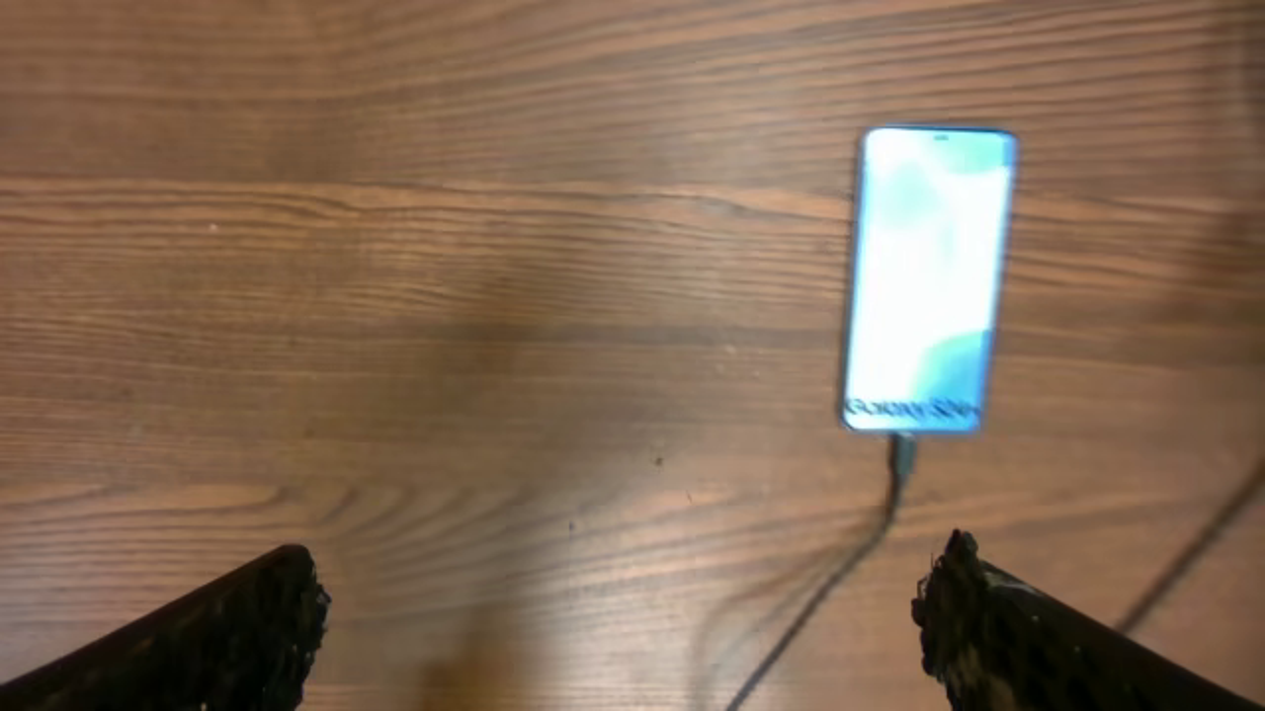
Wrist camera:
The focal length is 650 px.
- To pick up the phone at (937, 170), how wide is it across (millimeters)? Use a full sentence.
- The width across the phone at (937, 170) works out to 75 mm.
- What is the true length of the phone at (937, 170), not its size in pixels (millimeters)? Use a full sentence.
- The maximum extent of the phone at (937, 170) is roughly 156 mm.
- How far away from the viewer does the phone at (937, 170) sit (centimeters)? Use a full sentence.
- The depth of the phone at (937, 170) is 32.1 cm.
